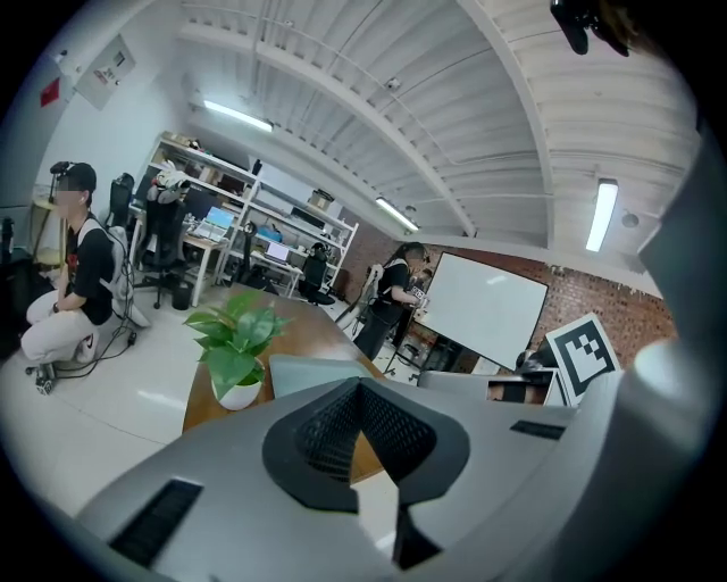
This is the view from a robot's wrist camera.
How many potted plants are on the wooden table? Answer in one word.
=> One
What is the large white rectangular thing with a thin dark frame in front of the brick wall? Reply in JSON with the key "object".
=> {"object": "whiteboard"}
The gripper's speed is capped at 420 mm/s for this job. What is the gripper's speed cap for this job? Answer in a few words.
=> 420 mm/s
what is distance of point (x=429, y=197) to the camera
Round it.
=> 2.9m
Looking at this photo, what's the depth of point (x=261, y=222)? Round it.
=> 2.8m
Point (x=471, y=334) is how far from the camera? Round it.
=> 1.6m
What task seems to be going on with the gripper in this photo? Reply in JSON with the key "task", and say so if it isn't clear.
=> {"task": "unclear; the gripper is held over a wooden table with nothing plainly in its grasp"}
